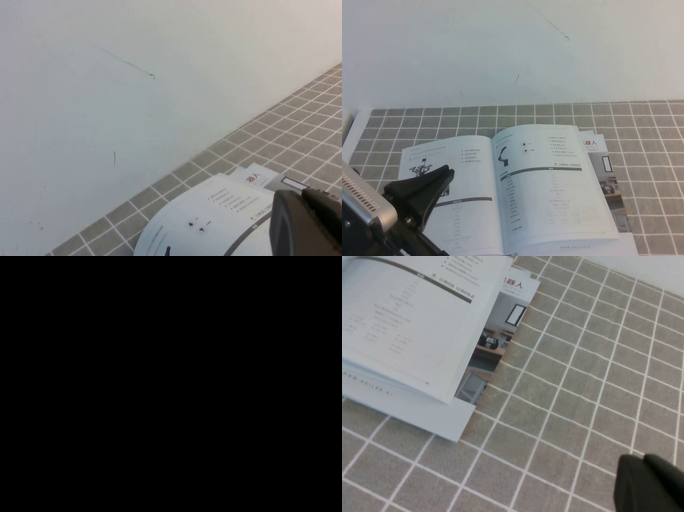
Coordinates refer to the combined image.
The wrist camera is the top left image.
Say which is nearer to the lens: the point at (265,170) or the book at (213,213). The book at (213,213)
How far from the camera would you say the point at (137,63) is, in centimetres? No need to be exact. 52 cm
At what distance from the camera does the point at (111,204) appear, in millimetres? 572 mm
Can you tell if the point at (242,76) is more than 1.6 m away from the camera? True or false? False
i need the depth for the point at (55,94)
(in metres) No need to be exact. 0.45 m
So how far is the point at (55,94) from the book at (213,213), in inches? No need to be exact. 11 in
